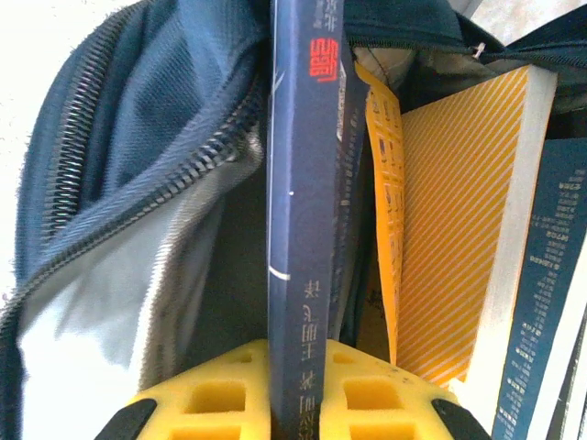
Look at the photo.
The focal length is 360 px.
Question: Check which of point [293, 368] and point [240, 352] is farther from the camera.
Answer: Point [240, 352].

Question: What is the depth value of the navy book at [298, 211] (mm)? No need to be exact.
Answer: Roughly 60 millimeters.

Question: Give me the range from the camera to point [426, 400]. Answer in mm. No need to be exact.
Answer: Roughly 63 millimeters.

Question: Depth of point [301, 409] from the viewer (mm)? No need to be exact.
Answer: Roughly 64 millimeters.

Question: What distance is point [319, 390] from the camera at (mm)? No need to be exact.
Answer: Roughly 65 millimeters.

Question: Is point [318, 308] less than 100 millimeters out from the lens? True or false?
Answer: True.

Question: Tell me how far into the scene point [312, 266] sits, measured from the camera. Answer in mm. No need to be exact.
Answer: Roughly 63 millimeters.

